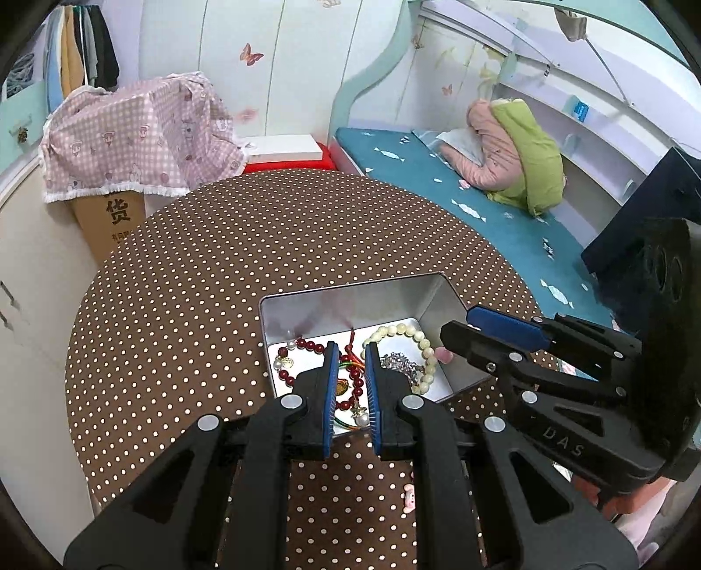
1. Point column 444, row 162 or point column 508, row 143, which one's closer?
Point column 508, row 143.
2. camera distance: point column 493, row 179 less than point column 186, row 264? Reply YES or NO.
NO.
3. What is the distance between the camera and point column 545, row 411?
7.0 centimetres.
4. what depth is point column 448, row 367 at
20.9 centimetres.
